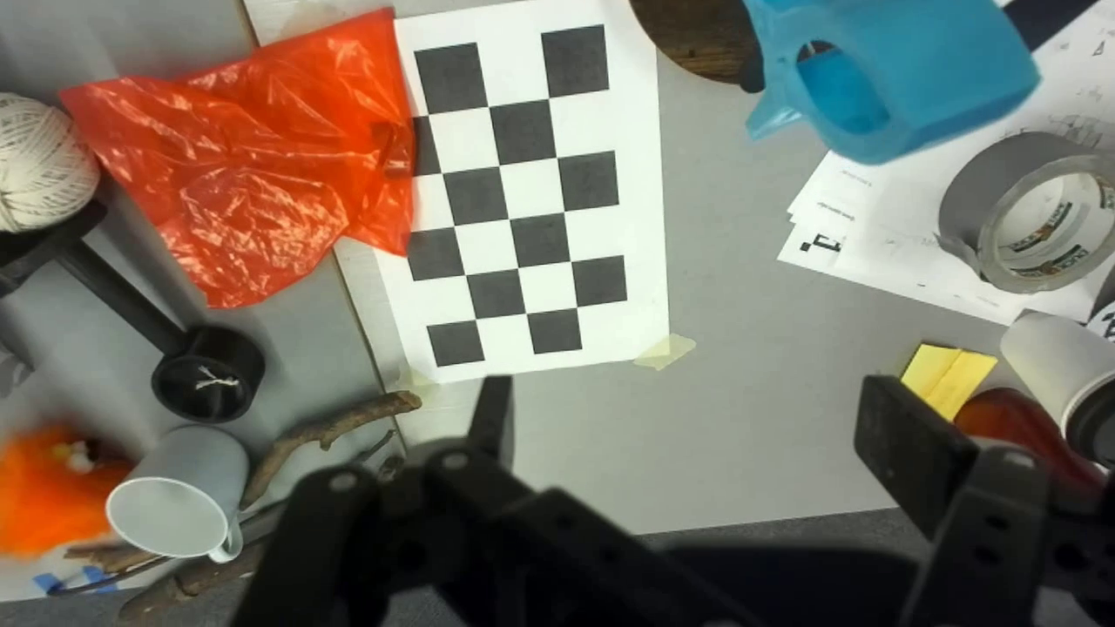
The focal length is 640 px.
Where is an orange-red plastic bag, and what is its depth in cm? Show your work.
Pixel: (257, 149)
Opposite edges: (136, 202), (413, 132)
Apparent size = √((413 − 136)² + (202 − 132)²) = 286 px
Physical size ≈ 18.2 cm
Distance from the camera = focal length × physical size / apparent size = 640 × 18.2 / 286 = 40.7 cm
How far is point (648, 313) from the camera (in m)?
0.51
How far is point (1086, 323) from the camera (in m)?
0.52
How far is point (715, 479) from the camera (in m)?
0.61
